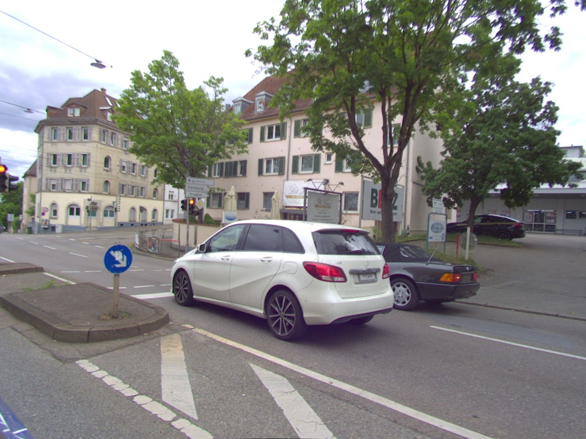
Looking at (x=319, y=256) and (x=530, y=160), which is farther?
(x=530, y=160)

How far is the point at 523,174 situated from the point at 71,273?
2139cm

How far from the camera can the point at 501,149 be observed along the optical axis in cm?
2286

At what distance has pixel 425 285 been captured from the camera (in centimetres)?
705

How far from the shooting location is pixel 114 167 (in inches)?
1859

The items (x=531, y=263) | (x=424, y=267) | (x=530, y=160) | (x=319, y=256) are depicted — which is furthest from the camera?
(x=530, y=160)

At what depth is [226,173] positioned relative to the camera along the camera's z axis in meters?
35.0

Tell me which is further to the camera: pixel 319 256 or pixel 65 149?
pixel 65 149

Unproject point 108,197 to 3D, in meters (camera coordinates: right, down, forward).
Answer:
(-23.92, -2.82, 46.50)

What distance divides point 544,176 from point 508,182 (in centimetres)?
368

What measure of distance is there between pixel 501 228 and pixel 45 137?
5103 cm

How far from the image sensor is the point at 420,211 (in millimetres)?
24759

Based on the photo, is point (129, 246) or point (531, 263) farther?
point (129, 246)

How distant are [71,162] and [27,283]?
41.2 meters

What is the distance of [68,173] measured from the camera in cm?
4461

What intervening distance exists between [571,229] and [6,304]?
2051 inches

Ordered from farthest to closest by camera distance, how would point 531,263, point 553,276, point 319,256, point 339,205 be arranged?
point 339,205 > point 531,263 > point 553,276 > point 319,256

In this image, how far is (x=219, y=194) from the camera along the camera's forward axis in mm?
31112

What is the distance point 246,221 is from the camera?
32988 mm

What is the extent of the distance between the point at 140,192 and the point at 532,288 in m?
51.3

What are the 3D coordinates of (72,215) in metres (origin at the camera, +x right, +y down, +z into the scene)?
(-27.46, -0.45, 44.52)

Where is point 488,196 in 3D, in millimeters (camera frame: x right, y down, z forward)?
(10650, -1213, 20338)

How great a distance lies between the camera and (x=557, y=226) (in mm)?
43887
